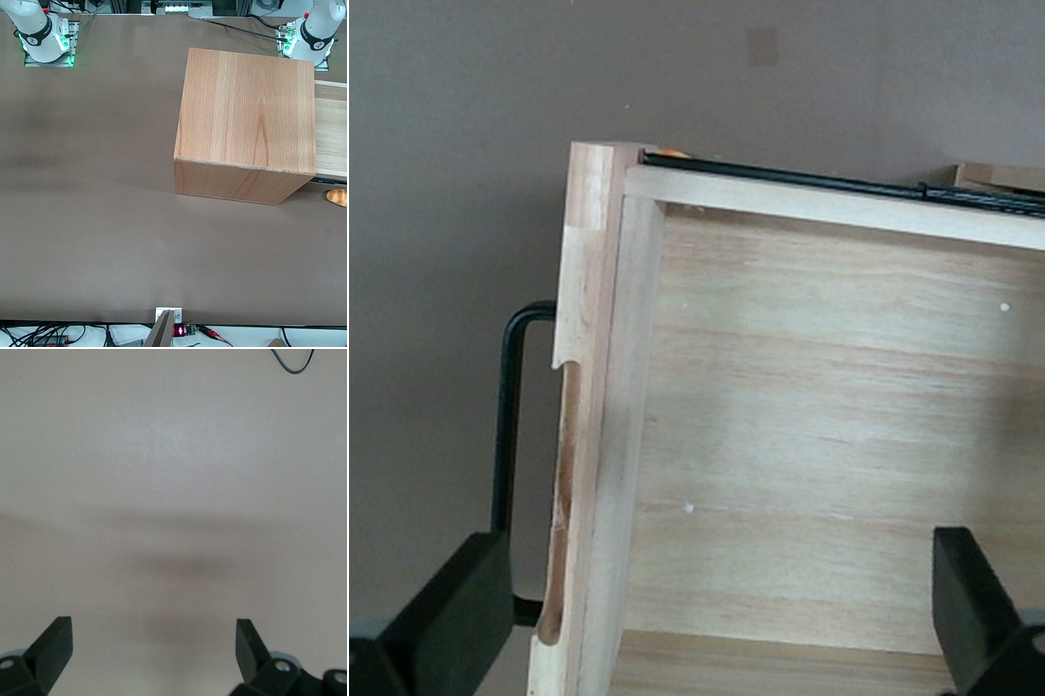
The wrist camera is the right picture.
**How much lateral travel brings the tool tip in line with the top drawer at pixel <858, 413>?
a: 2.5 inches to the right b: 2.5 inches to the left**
a

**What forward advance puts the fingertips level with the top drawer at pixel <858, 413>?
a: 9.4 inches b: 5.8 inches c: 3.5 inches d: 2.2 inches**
a

